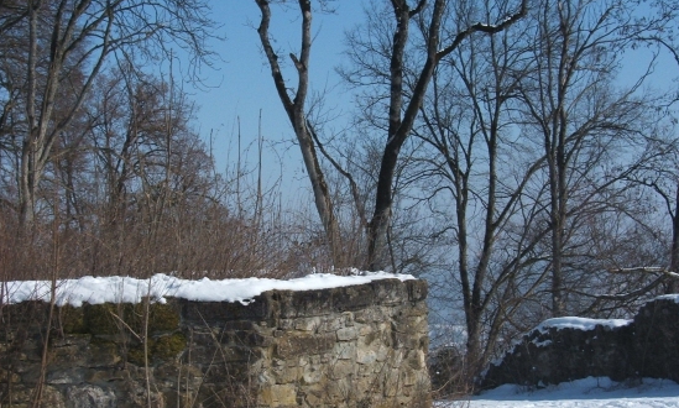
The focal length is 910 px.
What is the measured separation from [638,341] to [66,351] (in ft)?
30.3

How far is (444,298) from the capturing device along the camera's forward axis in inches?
935

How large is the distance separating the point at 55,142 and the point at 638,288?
41.9 ft

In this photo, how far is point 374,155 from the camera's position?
79.2 ft

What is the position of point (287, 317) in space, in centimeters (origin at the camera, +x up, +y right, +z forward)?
(-82, -38, 656)

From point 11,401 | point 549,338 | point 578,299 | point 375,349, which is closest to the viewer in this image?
point 11,401

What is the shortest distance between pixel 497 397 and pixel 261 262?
6988 mm

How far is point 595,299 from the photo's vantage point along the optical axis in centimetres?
2040

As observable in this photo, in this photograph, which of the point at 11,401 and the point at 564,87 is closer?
the point at 11,401

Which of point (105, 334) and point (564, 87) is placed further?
point (564, 87)

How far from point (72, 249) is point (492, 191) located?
55.6 ft

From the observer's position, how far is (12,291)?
246 inches

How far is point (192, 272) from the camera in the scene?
7.50 m

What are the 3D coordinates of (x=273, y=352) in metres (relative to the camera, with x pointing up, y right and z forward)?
(-1.07, -0.47, 6.45)

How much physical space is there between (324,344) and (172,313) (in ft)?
3.92

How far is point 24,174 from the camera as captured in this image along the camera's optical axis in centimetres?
1339

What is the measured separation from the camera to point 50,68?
14.2 metres

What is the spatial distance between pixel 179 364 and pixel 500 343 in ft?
53.1

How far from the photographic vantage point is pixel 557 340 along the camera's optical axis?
1411cm

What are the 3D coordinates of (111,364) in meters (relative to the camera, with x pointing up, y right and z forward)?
(-1.12, -1.60, 6.26)

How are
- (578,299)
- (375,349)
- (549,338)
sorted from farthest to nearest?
(578,299)
(549,338)
(375,349)

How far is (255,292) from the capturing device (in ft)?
21.1

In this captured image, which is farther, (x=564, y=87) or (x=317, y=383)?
(x=564, y=87)
